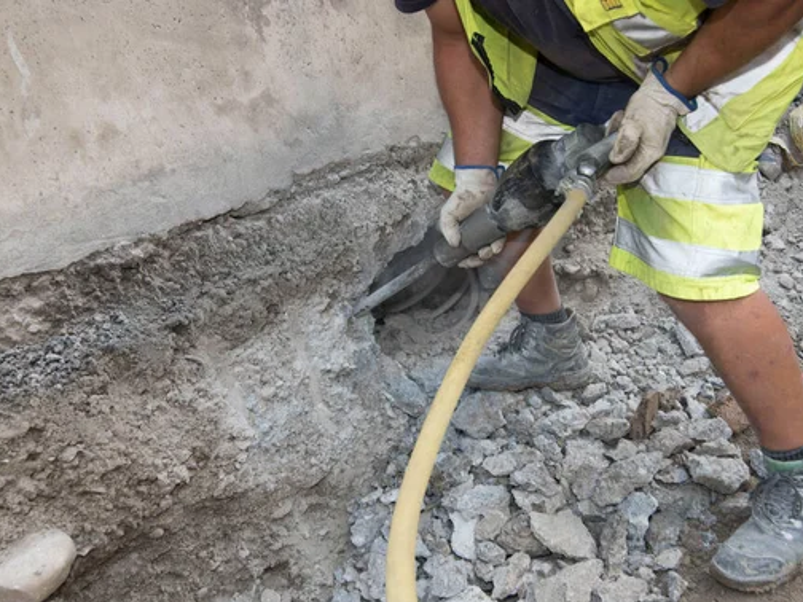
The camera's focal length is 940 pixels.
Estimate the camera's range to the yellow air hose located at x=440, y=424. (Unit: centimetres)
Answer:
Approximately 126.7 centimetres.
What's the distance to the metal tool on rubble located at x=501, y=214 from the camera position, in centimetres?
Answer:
Approximately 169.1 centimetres.
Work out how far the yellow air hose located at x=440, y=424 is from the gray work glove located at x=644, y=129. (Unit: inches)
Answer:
Approximately 22.5 inches.
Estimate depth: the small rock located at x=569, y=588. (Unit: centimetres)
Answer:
Approximately 164.0 centimetres.
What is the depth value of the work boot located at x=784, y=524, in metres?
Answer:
Approximately 1.632 metres.
